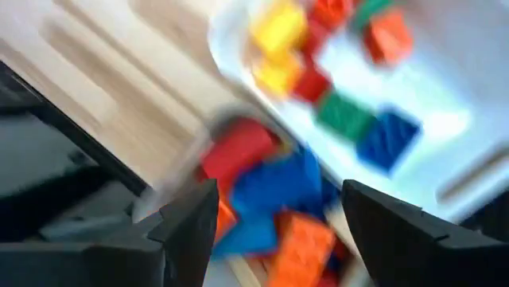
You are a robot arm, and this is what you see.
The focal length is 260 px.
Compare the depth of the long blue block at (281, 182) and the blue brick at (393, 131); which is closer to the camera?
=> long blue block
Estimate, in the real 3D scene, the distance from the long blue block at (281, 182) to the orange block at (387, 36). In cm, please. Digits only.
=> 13.6
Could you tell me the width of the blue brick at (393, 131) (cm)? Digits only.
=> 4.5
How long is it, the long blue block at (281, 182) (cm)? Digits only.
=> 6.8
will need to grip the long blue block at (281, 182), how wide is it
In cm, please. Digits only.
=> 3.3
